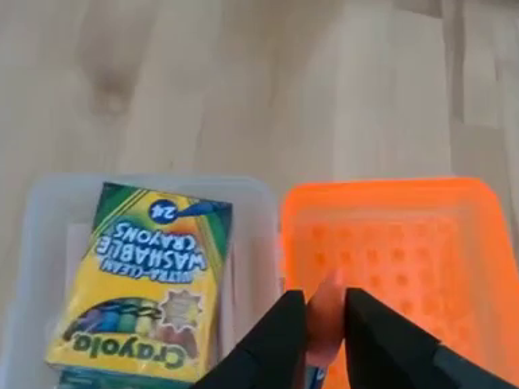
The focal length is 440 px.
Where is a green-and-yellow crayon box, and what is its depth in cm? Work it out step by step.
Position in the image: (140, 314)
Endpoints: (126, 373), (157, 191)
Size in pixels = sqrt((157 - 126)**2 + (373 - 191)**2) = 185 px
Real size ~ 9.6 cm
Depth = focal length * real size / size in pixels = 440 * 9.6 / 185 = 22.8 cm
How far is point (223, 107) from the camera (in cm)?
31.0
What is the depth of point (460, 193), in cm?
31.4
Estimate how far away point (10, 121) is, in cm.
27.6
